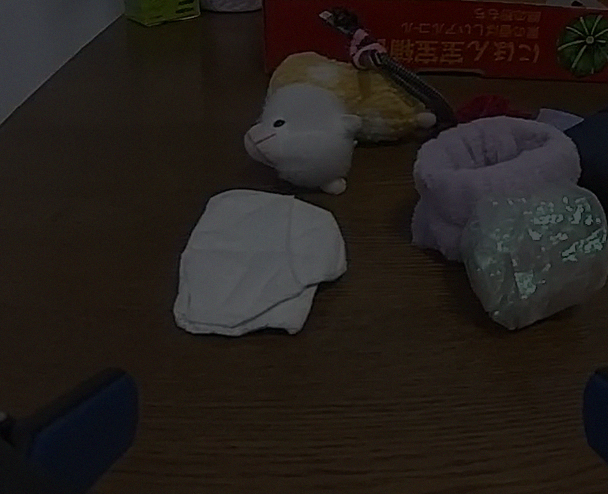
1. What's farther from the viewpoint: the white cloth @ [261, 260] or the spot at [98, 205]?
the spot at [98, 205]
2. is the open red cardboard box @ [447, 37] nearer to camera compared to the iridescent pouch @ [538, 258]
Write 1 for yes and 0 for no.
0
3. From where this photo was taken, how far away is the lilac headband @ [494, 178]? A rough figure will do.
320 millimeters
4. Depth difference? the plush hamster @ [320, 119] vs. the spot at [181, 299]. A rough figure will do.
86 millimeters
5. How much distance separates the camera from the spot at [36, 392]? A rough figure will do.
273 millimeters
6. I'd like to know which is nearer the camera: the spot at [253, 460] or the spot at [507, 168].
the spot at [253, 460]
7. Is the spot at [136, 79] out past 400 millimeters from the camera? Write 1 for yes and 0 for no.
1
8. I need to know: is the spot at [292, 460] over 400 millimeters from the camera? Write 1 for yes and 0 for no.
0
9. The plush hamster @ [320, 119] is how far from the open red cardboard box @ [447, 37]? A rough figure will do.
229 millimeters
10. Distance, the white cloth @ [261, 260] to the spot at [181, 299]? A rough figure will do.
44 millimeters
